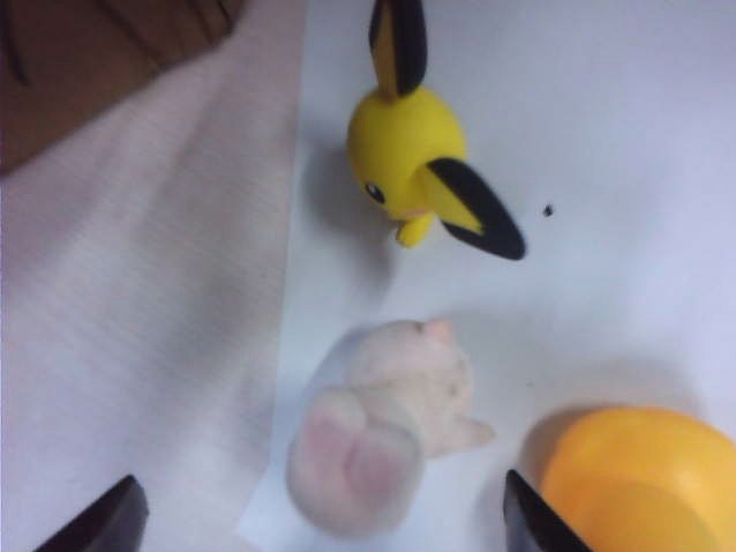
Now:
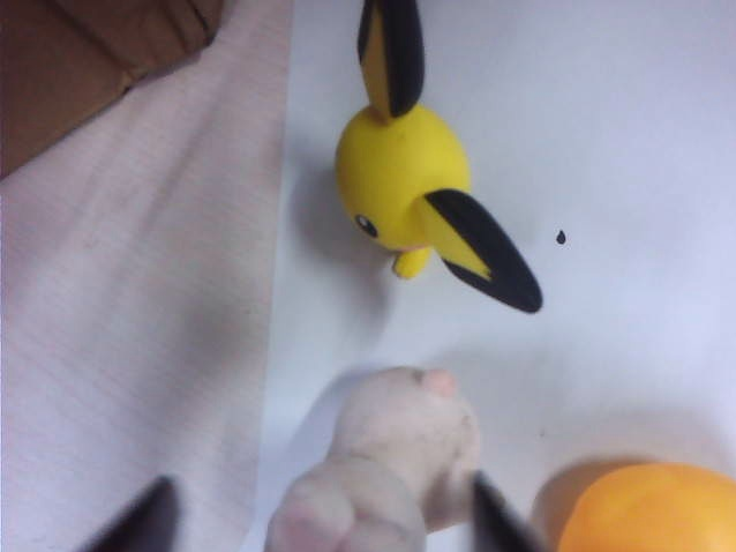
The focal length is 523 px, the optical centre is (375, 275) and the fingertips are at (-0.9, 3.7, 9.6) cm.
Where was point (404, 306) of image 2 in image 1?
[407, 271]
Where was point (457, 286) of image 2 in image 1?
[454, 251]
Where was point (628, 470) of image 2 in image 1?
[607, 412]
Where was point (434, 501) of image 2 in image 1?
[433, 431]
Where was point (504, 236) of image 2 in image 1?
[494, 194]
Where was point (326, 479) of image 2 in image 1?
[343, 391]
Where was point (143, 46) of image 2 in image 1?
[170, 36]
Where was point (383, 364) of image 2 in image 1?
[387, 320]
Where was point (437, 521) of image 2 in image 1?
[436, 449]
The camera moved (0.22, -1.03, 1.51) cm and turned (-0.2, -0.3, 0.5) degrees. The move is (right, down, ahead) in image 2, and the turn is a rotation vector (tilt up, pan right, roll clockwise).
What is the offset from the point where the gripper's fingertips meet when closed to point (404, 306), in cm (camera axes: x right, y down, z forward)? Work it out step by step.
In image 1: (407, 271)
Lens distortion: small
Corrected for the turn = (407, 271) rotated by (0.2, 0.3, -0.5) degrees = (410, 269)
Disparity in y = 269 - 306 = -37 px
Pixels from centre = 269 - 275 = -6 px
Depth = (focal length * move down - pixels from centre * move ahead) / disparity = (523 * (-1.03) - (-6) * 1.51) / (-37) = (-538.69 - (-9.06)) / (-37) = -529.63 / (-37) = 14.3 cm
Right of the camera = (x - centre x) * depth / focal length = (404 - 375) * 14.3 / 523 = 0.8 cm
Down from the camera = (y - centre y) * depth / focal length = (306 - 275) * 14.3 / 523 = 0.8 cm
From the fingertips = (right, down, depth) - fingertips = (0.8, 0.8, 14.3) - (-0.9, 3.7, 9.6) = (1.7, -2.9, 4.7) cm
Between the fingers? no
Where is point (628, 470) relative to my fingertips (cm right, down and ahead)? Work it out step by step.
In image 1: (607, 412)
Lens distortion: small
Corrected for the turn = (607, 412) rotated by (0.2, 0.3, -0.5) degrees = (611, 408)
Disparity in y = 408 - 470 = -62 px
Pixels from centre = 408 - 275 = 133 px
Depth = (focal length * move down - pixels from centre * move ahead) / disparity = (523 * (-1.03) - 133 * 1.51) / (-62) = (-538.69 - 200.83) / (-62) = -739.52 / (-62) = 11.9 cm
Right of the camera = (x - centre x) * depth / focal length = (628 - 375) * 11.9 / 523 = 5.8 cm
Down from the camera = (y - centre y) * depth / focal length = (470 - 275) * 11.9 / 523 = 4.4 cm
From the fingertips = (right, down, depth) - fingertips = (5.8, 4.4, 11.9) - (-0.9, 3.7, 9.6) = (6.7, 0.7, 2.3) cm
Between the fingers? no
